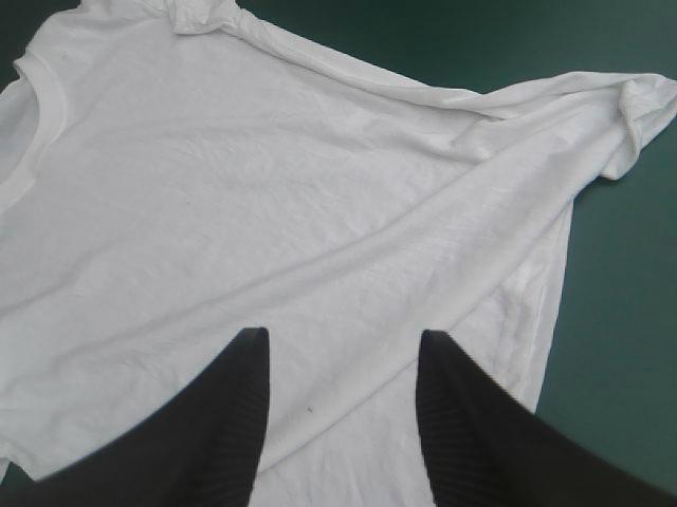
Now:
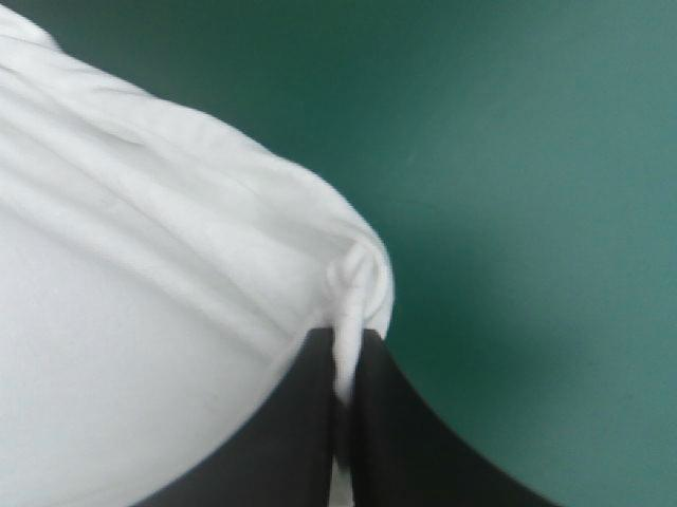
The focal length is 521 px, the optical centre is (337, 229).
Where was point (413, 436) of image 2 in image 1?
on the gripper
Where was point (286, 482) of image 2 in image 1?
on the gripper
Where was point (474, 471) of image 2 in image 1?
on the gripper
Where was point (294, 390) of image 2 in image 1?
on the gripper
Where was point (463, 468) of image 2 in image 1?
on the gripper
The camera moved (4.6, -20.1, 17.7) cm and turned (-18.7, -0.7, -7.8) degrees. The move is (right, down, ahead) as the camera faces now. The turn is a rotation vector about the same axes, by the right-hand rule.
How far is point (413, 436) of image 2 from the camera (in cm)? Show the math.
Match in image 1: it moves with the camera, so can't triangulate
Depth ≈ 7.6 cm
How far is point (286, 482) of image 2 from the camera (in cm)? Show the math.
Match in image 1: it moves with the camera, so can't triangulate
Depth ≈ 6.4 cm
